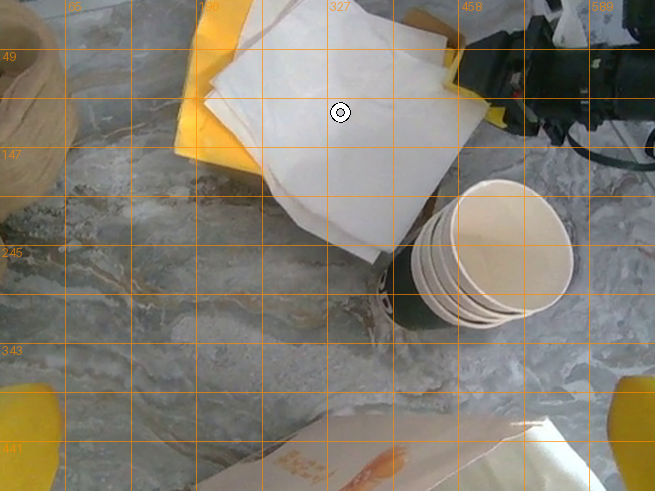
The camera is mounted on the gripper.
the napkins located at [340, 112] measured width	19.6cm
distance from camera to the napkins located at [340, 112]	48.1cm
